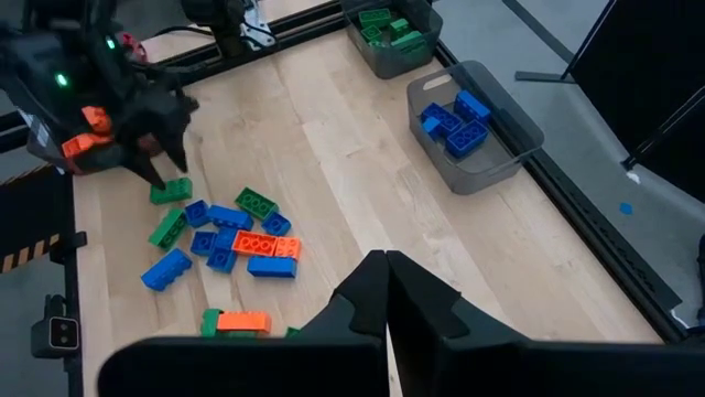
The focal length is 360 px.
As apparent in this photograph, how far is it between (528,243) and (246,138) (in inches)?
19.80

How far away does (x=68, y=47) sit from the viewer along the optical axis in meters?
0.39

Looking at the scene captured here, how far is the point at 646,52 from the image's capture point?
129.9 centimetres

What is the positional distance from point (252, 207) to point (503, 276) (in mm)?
388

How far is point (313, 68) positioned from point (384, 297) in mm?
716

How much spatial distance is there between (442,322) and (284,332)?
468mm

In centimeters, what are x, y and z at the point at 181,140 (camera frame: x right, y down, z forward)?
(-25.7, -9.0, 52.8)

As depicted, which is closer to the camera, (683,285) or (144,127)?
(144,127)

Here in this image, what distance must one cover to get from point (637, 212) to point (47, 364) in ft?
5.84

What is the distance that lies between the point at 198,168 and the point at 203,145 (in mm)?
51

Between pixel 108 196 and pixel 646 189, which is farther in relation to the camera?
pixel 646 189

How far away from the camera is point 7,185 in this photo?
0.64 m

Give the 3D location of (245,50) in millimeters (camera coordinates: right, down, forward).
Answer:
(-224, -308, 727)

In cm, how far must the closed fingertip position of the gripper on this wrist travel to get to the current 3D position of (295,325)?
42.4

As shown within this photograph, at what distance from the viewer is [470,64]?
593 millimetres

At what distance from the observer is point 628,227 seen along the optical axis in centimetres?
135.7

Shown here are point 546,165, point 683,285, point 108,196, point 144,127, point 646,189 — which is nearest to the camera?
point 144,127

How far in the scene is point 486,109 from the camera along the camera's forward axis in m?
0.59

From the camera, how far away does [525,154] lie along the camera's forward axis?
1.662 ft

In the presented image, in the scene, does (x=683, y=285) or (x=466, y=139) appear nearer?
(x=466, y=139)

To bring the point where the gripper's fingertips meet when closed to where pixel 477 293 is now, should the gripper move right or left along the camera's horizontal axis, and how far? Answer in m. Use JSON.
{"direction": "right", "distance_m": 0.160}

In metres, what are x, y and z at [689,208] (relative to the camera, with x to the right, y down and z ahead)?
(1.285, 0.030, 1.363)

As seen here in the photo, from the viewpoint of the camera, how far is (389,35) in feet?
2.38

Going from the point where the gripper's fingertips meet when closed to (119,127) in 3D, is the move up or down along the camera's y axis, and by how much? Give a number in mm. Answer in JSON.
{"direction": "up", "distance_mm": 112}

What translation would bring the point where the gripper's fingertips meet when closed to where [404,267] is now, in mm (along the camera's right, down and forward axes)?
(2, -2, -17)

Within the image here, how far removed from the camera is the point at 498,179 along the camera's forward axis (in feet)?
1.82

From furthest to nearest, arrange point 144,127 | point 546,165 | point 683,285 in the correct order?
1. point 683,285
2. point 546,165
3. point 144,127
